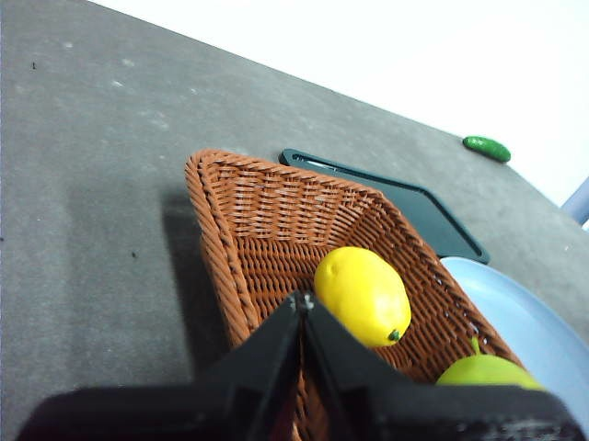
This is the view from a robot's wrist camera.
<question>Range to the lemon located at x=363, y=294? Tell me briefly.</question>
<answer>I'd say 0.252 meters.</answer>
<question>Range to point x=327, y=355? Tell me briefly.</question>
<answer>I'd say 0.089 meters.</answer>
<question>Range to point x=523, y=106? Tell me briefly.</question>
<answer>I'd say 1.075 meters.</answer>
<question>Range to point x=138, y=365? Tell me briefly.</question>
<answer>I'd say 0.219 meters.</answer>
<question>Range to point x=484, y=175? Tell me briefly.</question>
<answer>I'd say 0.906 meters.</answer>
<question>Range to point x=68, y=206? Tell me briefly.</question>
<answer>I'd say 0.282 meters.</answer>
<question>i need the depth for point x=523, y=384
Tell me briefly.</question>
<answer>0.216 meters.</answer>
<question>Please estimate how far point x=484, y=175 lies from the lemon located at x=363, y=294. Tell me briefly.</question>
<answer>I get 0.759 meters.</answer>
